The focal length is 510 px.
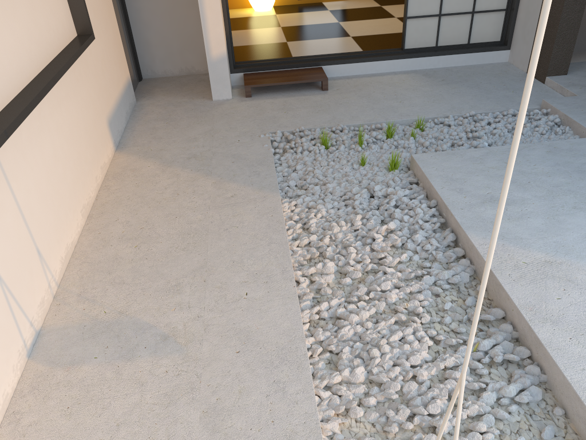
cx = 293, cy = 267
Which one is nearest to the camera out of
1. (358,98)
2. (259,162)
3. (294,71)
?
(259,162)

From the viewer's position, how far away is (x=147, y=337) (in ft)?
6.64

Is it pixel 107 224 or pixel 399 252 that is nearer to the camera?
pixel 399 252

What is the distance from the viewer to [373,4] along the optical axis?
21.2 feet

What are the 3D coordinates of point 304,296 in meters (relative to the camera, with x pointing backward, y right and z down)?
(-2.21, 0.05, 0.13)

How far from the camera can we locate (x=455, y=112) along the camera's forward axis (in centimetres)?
376

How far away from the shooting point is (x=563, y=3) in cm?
379

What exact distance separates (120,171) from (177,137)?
22.7 inches

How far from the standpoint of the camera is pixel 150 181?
10.2 ft

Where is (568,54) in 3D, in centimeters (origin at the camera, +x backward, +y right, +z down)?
(-401, 218, -169)

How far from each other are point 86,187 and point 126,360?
52.4 inches

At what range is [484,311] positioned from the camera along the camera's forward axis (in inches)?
83.3

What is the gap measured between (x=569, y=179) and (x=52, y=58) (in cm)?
275

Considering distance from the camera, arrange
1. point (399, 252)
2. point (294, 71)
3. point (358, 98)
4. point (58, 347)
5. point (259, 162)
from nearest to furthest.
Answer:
point (58, 347)
point (399, 252)
point (259, 162)
point (358, 98)
point (294, 71)

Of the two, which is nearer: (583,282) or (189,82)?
(583,282)

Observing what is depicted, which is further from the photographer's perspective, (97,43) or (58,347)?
(97,43)

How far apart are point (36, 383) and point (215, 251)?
38.6 inches

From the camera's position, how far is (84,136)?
291 cm

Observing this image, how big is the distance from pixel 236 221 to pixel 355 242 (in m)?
0.65

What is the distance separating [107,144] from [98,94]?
1.04 feet

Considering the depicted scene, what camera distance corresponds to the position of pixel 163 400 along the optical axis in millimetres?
1770

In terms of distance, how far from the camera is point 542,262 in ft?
7.14

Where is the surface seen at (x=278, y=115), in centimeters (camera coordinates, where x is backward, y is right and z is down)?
(-389, -11, -117)
